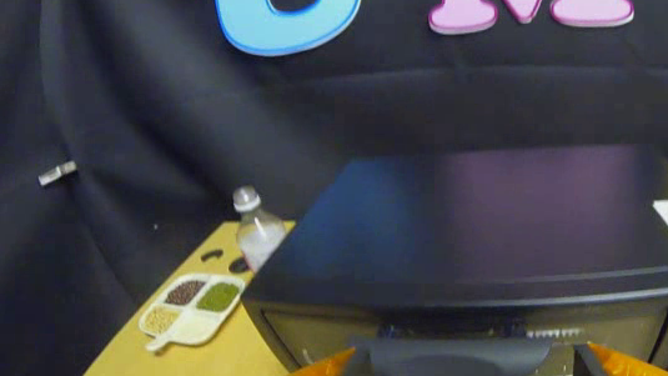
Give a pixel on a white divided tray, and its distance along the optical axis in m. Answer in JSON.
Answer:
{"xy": [189, 307], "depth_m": 0.544}

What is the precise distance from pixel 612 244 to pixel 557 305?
6.5 centimetres

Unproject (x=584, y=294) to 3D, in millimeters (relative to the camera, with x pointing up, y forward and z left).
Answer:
(-63, 171, -122)

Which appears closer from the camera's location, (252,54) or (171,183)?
(252,54)

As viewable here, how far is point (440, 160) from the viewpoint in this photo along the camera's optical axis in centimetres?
37.1

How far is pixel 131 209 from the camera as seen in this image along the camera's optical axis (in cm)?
91.8

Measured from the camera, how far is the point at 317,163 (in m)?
0.81

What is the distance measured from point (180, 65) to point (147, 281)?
57.9 cm

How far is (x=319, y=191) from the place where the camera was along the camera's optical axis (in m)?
0.84

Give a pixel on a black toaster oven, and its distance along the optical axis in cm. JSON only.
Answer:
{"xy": [505, 260], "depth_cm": 21.5}

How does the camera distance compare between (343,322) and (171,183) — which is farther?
(171,183)

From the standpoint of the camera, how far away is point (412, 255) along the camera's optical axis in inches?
9.66

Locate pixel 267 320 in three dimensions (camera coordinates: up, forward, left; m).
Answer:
(-0.096, 0.252, 0.048)

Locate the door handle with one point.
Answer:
[455, 362]

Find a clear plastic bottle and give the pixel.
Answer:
(260, 226)

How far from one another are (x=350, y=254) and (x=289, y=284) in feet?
0.15

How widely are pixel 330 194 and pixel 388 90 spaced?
0.42 meters

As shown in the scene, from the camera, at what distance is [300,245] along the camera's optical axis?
29.1cm

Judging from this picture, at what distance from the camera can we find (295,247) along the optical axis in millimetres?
289

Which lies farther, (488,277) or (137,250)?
(137,250)

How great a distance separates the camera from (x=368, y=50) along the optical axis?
697 mm
